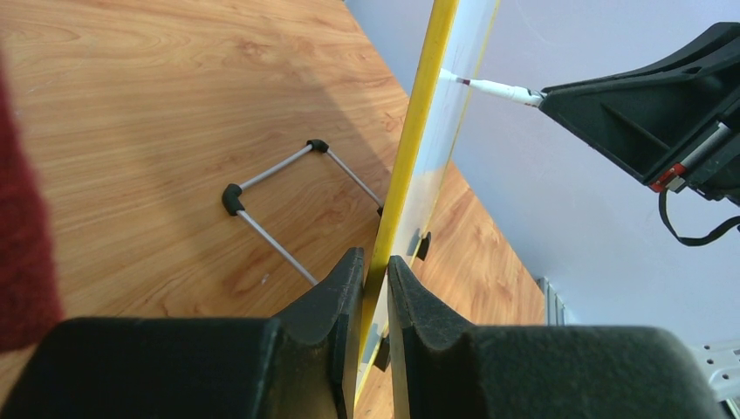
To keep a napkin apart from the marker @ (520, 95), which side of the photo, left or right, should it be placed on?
left
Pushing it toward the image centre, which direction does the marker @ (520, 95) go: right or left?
left
